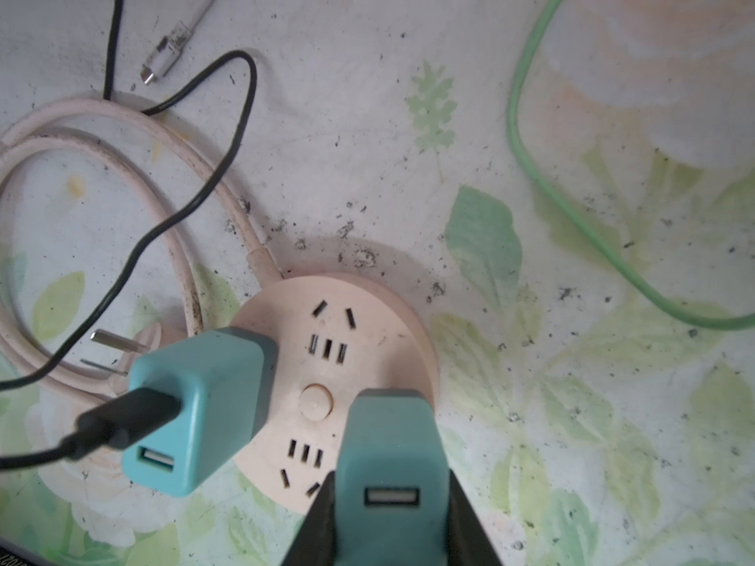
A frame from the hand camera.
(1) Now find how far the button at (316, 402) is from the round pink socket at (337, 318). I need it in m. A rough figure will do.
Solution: It's about 0.03 m.
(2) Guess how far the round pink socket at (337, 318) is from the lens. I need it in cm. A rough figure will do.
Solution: Maybe 13 cm.
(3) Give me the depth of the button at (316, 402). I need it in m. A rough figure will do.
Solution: 0.13 m, roughly.
